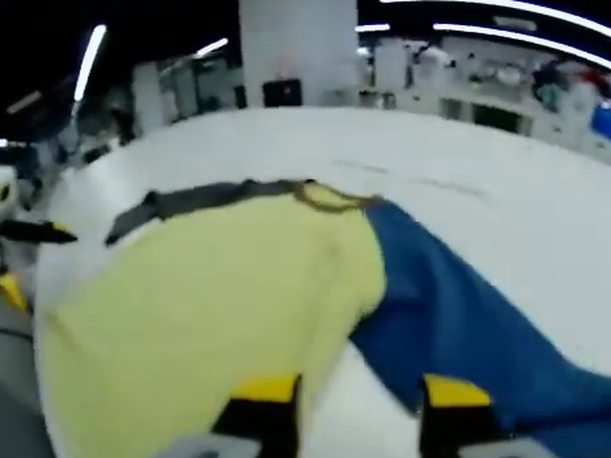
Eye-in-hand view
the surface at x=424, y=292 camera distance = 8.0 in
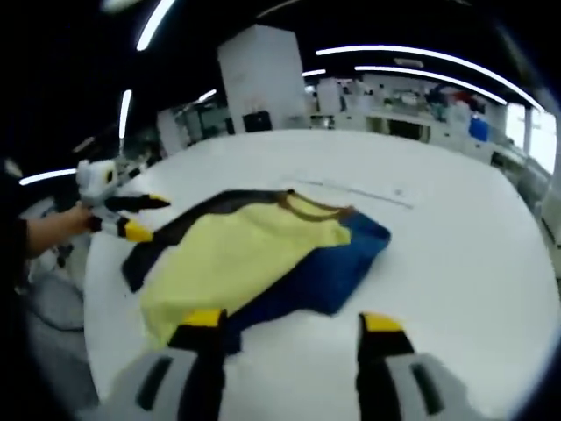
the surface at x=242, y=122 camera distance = 95.8 in
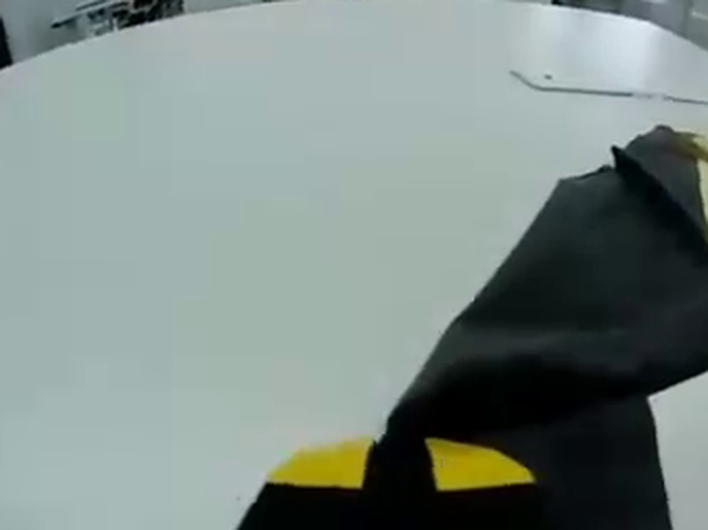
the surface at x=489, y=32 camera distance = 21.5 in
